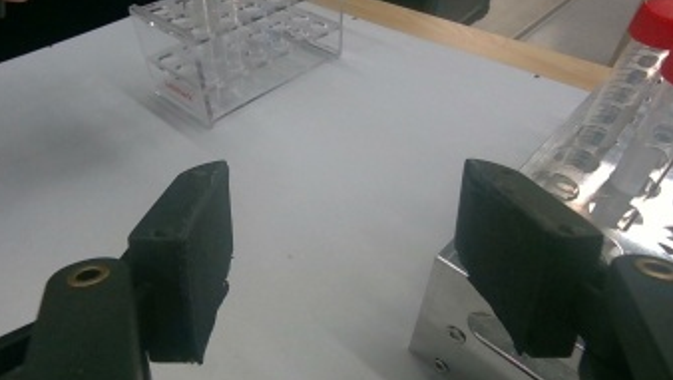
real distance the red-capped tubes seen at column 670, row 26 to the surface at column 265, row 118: 9.9 in
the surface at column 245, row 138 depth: 12.7 in
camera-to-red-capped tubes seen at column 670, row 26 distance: 6.2 in
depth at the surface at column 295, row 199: 10.9 in
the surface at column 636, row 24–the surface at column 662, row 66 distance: 1.1 in
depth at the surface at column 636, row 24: 6.6 in
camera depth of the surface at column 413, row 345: 7.9 in
